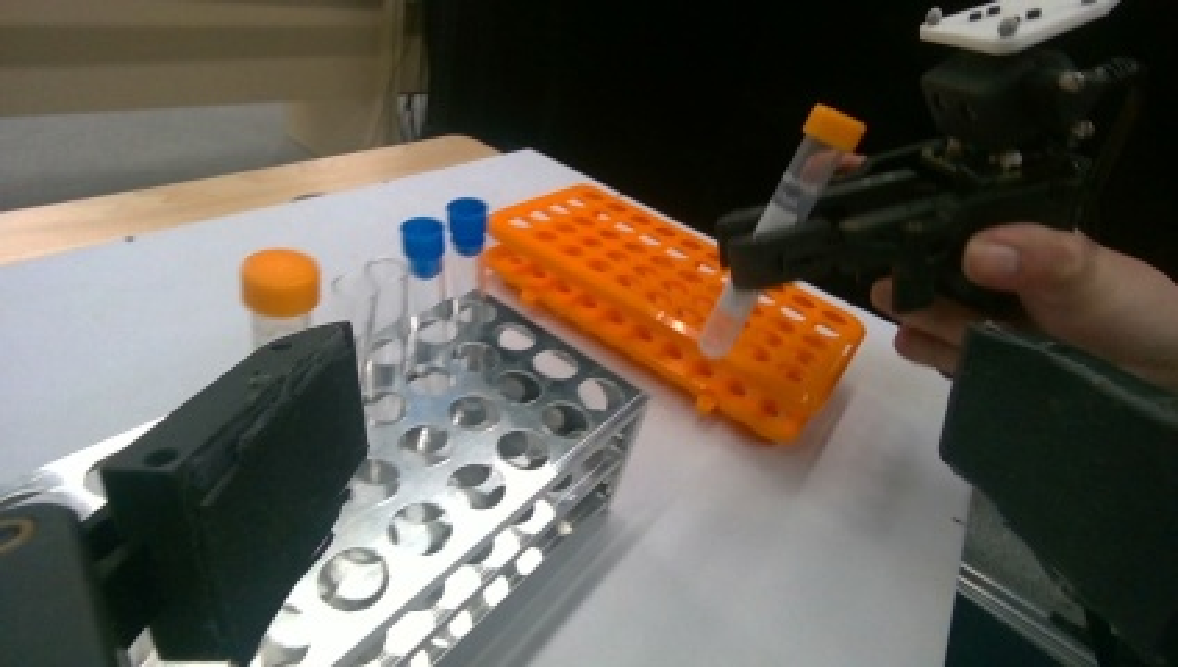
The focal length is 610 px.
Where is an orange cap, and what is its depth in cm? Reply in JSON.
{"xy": [279, 270], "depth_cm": 17.1}
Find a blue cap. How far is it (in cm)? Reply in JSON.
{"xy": [423, 243], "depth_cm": 21.9}
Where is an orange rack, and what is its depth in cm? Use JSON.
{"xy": [604, 262], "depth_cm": 39.1}
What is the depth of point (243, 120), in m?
2.122
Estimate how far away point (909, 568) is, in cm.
30.3
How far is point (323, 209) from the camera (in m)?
0.462
